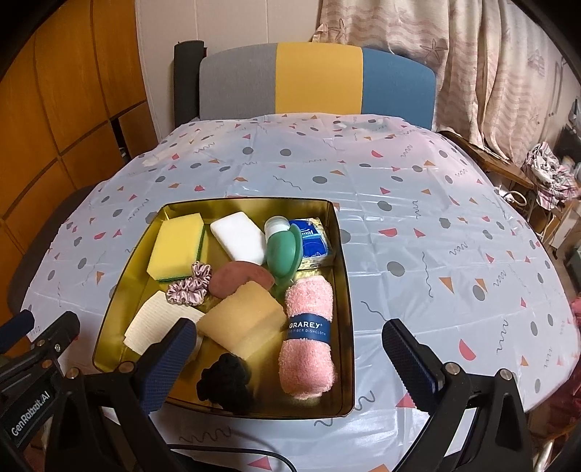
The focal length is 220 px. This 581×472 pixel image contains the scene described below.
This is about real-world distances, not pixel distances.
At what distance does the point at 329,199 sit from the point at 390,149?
0.349 m

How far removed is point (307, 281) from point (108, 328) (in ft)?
0.828

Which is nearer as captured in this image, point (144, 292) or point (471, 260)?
point (144, 292)

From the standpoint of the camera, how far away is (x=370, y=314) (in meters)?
0.261

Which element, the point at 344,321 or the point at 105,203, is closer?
the point at 344,321

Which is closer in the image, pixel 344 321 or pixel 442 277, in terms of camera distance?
pixel 344 321

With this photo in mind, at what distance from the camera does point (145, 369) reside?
0.203 feet

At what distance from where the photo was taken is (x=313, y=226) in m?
0.317

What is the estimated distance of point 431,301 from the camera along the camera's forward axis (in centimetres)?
27.1

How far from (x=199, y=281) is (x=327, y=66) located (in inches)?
38.95

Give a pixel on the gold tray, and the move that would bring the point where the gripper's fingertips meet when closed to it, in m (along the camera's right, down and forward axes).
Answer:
(345,291), offset (0.057, 0.002, 0.096)

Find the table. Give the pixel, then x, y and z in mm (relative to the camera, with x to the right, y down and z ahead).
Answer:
[417,188], at (309, -156, 458)

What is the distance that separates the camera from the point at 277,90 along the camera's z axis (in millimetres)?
796

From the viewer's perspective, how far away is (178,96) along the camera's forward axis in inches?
34.58

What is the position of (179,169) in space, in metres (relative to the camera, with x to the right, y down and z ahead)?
(-0.291, -0.224, 0.513)

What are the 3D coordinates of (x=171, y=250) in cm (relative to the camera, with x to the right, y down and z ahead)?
(-16.6, -0.5, 28.6)

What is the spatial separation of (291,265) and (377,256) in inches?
6.10

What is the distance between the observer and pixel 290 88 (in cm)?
78.7

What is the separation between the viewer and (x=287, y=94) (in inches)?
31.74
